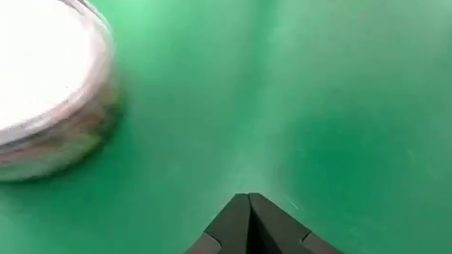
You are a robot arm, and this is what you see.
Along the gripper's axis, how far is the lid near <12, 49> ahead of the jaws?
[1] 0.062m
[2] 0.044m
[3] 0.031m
[3]
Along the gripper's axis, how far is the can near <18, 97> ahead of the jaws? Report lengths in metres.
0.013m
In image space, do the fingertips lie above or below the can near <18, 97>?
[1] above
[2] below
[2]
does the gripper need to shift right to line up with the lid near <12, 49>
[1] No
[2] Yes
[1]
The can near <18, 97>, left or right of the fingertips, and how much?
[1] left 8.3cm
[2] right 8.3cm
[1]
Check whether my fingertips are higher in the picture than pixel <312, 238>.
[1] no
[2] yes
[2]
